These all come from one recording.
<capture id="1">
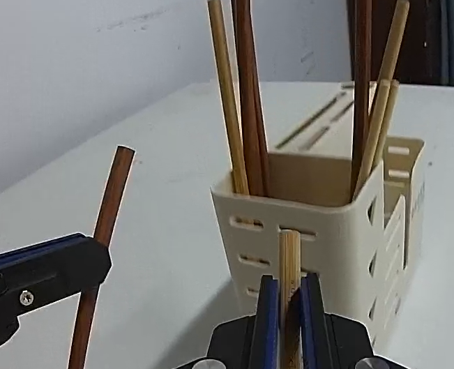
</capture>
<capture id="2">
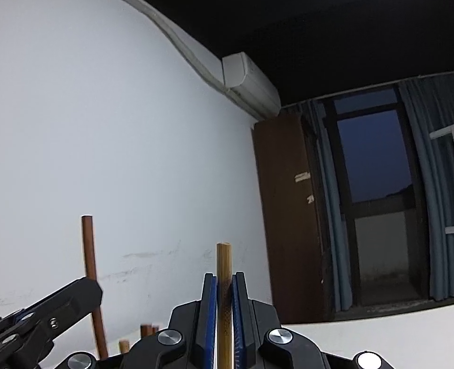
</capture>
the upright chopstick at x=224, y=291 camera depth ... 4.5 inches
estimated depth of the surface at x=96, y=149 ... 40.3 inches
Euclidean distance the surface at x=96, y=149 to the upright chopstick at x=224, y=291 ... 41.5 inches
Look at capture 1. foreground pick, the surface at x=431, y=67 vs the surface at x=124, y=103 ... the surface at x=124, y=103
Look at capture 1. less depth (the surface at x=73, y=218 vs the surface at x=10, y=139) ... the surface at x=73, y=218
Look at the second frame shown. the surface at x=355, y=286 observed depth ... 115.8 inches
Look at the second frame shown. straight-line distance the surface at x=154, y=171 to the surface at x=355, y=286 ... 107.3 inches
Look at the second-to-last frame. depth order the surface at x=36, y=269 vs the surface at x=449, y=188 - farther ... the surface at x=449, y=188
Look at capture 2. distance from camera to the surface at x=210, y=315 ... 3.6 inches
